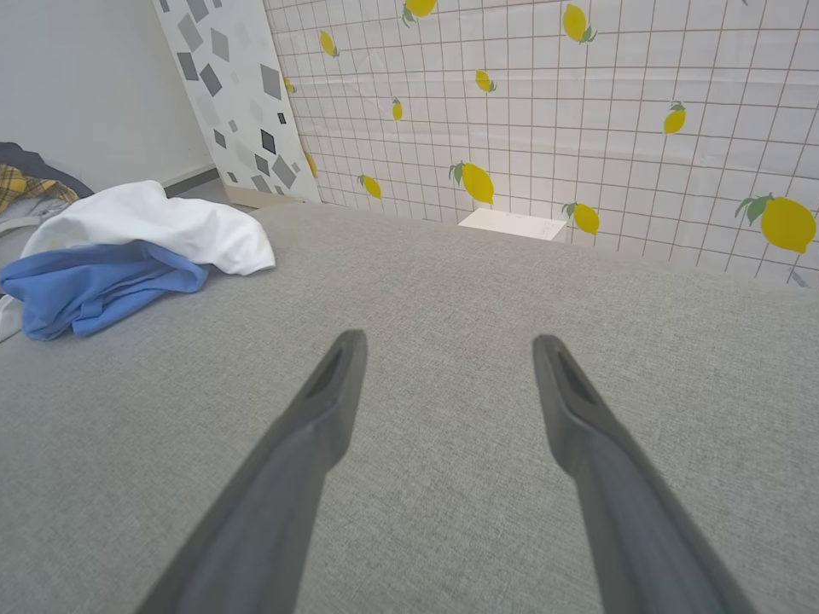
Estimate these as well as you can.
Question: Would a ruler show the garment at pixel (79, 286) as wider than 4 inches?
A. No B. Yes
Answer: A.

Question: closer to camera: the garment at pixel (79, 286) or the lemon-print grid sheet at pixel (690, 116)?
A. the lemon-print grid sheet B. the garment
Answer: B.

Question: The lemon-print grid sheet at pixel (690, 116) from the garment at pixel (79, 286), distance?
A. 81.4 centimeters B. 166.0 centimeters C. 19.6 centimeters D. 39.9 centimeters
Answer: A.

